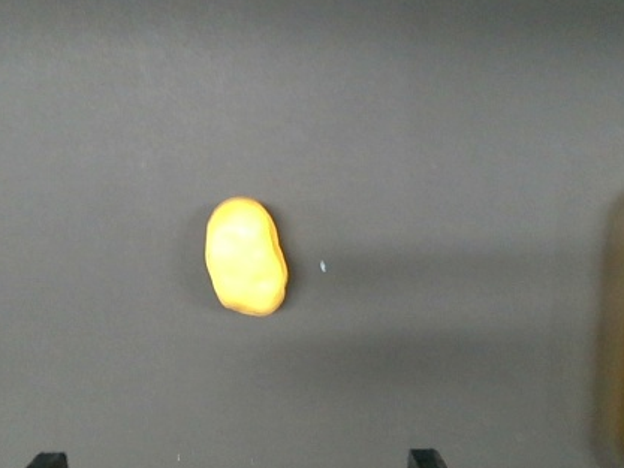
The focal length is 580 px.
[request] What's the z-distance of the potato located at <246, 257> from the camera?
[reply] 44 centimeters
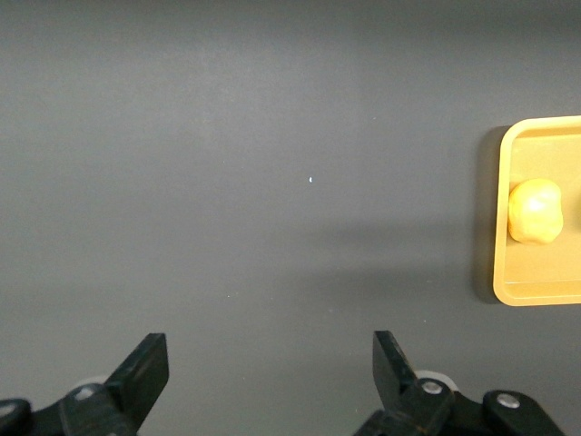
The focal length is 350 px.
[request] What's the z-distance of the potato located at <535, 212> from the camera?
[reply] 46 centimeters
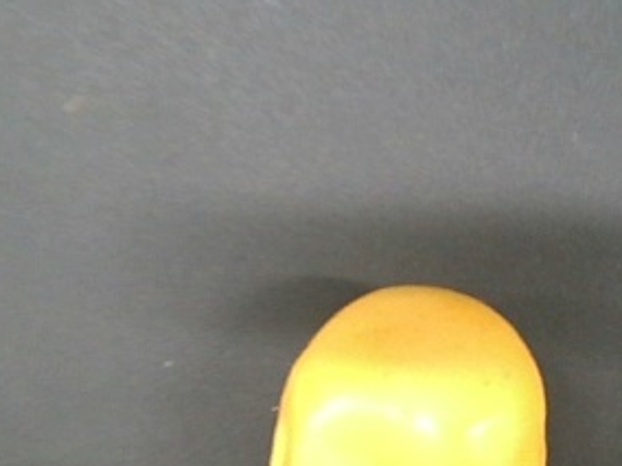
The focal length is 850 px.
[request] What's the z-distance of pixel <467, 335> from the camera?
[reply] 15 centimeters
